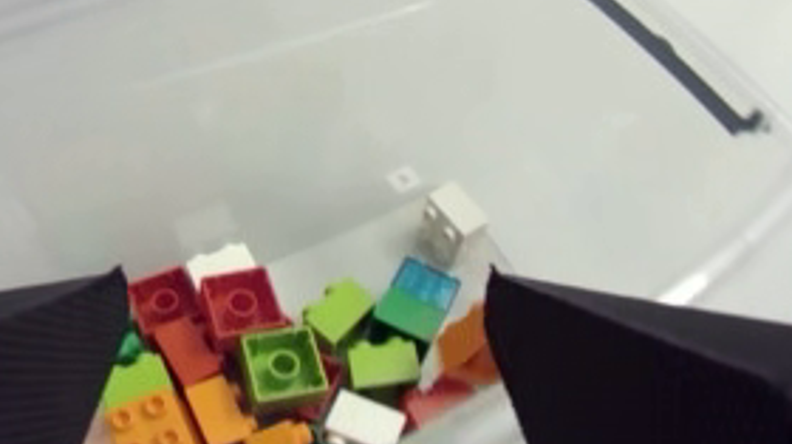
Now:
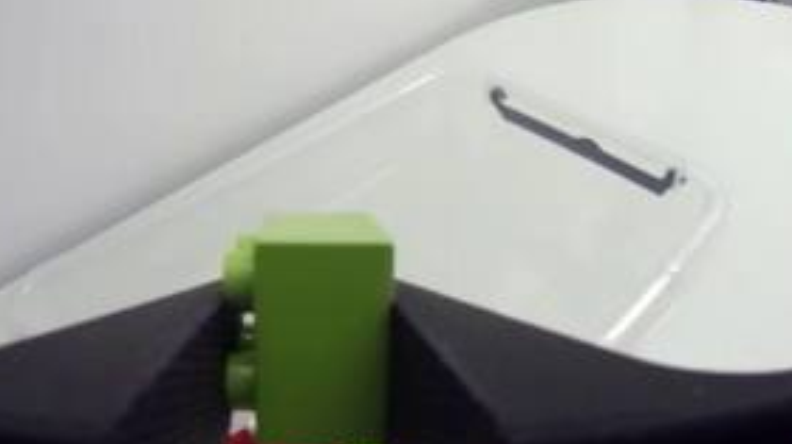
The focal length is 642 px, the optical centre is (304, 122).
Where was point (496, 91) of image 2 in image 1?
out of view
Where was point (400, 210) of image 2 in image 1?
[422, 56]
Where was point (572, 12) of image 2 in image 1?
out of view
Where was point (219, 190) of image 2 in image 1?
out of view
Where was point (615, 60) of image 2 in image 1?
out of view
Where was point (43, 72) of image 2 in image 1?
out of view
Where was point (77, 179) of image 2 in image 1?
out of view
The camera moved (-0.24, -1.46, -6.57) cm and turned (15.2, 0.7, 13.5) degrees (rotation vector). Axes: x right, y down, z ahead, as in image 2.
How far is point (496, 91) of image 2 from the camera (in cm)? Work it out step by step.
Same point in image 1: out of view, so can't triangulate
Depth by eye ≈ 34.9 cm
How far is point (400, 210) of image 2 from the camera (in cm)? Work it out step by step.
Same point in image 1: (422, 56)
Lens distortion: small
With the camera's turn undone = (422, 56) rotated by (-15.2, -0.7, -13.5) degrees = (416, 201)
Parallax in x = 416 - 400 = 16 px
Pixels from centre = 416 - 304 = 112 px
Depth = (focal length * move right - pixels from centre * move ahead) / parallax = (642 * (-0.24) - 112 * (-6.57)) / 16 = (-154.08 - (-735.84)) / 16 = 581.76 / 16 = 36.4 cm
